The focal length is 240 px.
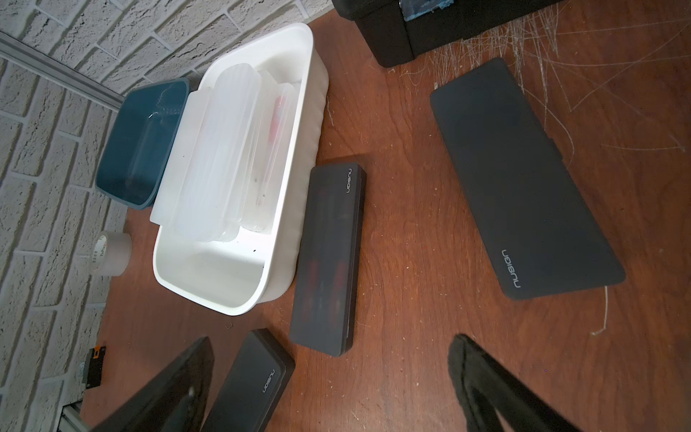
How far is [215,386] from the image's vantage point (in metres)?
0.349

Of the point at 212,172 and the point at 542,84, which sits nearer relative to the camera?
the point at 542,84

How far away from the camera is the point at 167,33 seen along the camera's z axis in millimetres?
501

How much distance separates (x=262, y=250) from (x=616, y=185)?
1.197 ft

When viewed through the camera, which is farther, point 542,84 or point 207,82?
point 207,82

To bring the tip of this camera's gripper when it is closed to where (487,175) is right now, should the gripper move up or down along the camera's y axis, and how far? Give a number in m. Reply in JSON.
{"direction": "up", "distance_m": 0.079}

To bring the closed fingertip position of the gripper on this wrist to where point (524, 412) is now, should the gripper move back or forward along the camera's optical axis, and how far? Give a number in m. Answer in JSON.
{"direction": "back", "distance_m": 0.029}

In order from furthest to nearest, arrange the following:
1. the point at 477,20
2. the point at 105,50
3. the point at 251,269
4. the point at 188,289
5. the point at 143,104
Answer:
the point at 143,104 → the point at 105,50 → the point at 251,269 → the point at 188,289 → the point at 477,20

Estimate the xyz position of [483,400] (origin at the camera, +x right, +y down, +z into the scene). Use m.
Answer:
(0.052, 0.060, 0.083)

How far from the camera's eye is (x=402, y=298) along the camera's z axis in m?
0.241

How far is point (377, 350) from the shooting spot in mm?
242

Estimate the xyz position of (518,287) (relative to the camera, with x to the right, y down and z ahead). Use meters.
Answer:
(0.136, 0.051, 0.177)

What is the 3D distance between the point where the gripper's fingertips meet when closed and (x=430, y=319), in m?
0.163

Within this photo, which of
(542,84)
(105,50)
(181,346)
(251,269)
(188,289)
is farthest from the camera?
(105,50)

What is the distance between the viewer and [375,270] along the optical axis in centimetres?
26.1

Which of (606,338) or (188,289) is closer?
(606,338)

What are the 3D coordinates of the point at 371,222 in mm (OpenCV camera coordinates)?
(44, 11, 274)

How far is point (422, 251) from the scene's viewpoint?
0.788 feet

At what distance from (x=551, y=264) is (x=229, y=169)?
310 mm

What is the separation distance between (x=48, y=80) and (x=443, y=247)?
931 mm

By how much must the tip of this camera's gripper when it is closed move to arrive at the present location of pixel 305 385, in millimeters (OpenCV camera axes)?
(-32, 134, 181)

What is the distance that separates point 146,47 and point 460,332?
0.754 meters

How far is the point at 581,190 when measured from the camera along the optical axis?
189 millimetres

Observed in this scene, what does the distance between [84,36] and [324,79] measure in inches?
23.20

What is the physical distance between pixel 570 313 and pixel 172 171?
1.489 feet

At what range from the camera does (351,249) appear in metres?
0.258

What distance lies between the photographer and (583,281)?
0.161 meters
